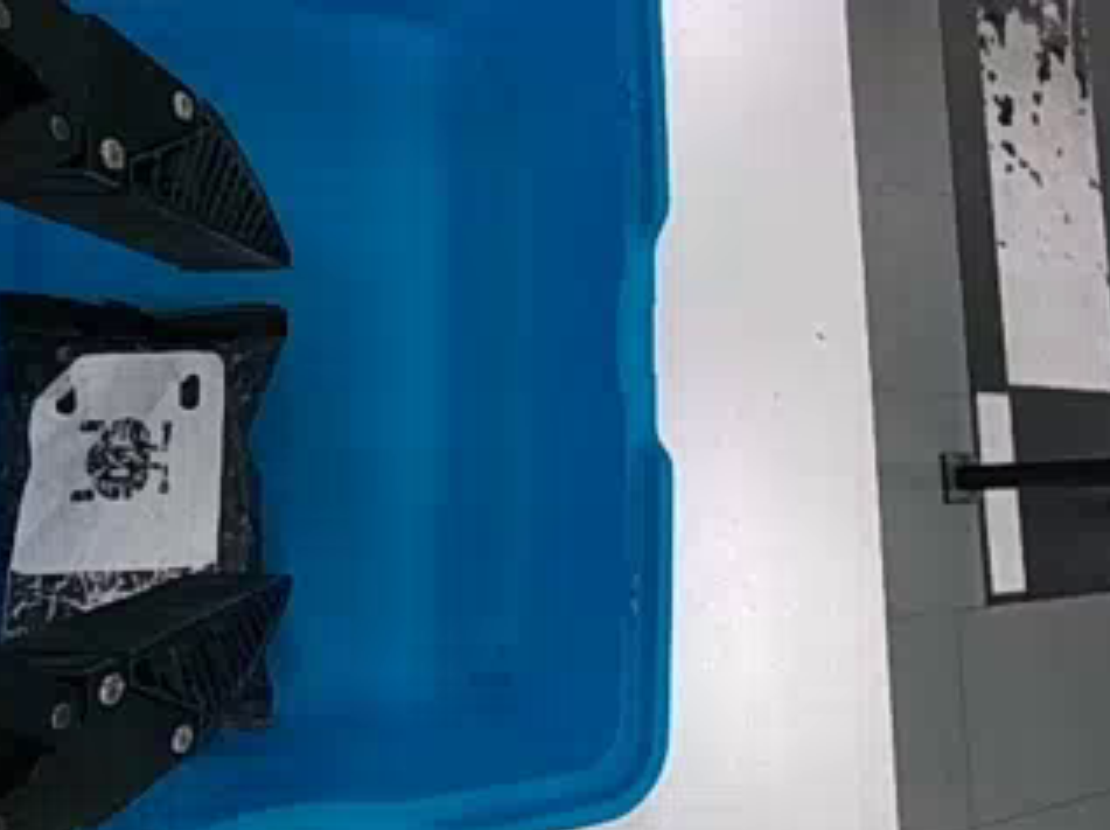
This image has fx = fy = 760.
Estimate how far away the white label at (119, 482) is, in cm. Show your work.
Physical size: about 6.4 cm
Edges: (119, 355), (119, 569)
Size in the image = 569 - 355 = 214 px
Depth = focal length * physical size / size in the image = 760 * 6.4 / 214 = 22.7 cm
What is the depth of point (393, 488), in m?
0.298
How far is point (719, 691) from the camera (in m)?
0.347
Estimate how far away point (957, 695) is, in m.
1.427
